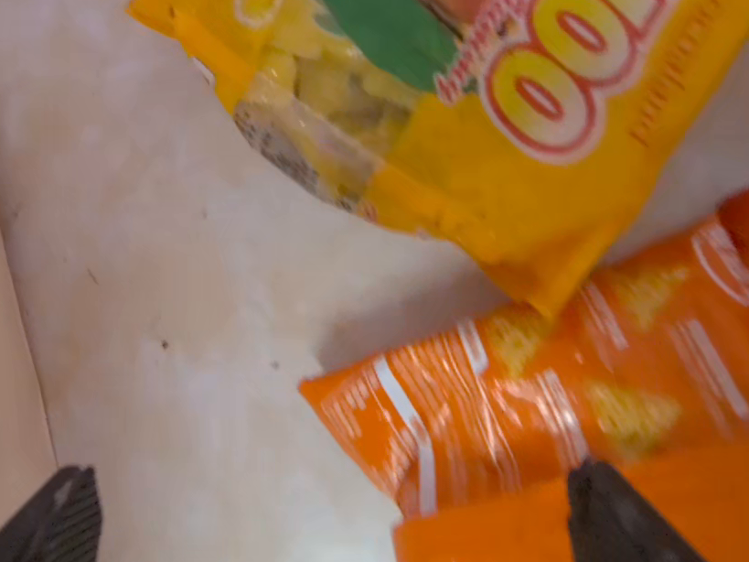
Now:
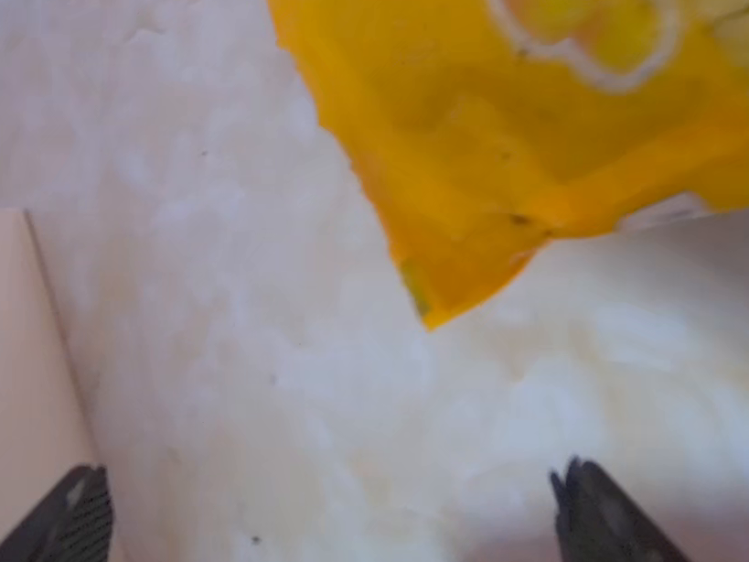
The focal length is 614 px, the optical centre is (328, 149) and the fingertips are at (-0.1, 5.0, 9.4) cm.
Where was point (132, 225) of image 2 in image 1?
[81, 75]
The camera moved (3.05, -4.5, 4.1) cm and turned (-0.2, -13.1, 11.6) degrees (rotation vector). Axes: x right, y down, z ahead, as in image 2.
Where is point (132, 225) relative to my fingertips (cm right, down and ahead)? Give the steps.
Same point in image 1: (81, 75)
Lens distortion: small, but non-square pixels can throw off triangulation
Estimated depth ≈ 25.2 cm
Right of the camera ≈ -8.1 cm
Down from the camera ≈ 2.9 cm
Offset = (right, down, depth) - fingertips = (-8.1, 2.9, 25.2) - (-0.1, 5.0, 9.4) = (-8.0, -2.1, 15.8) cm
Would the fingertips close on that exact spot? no
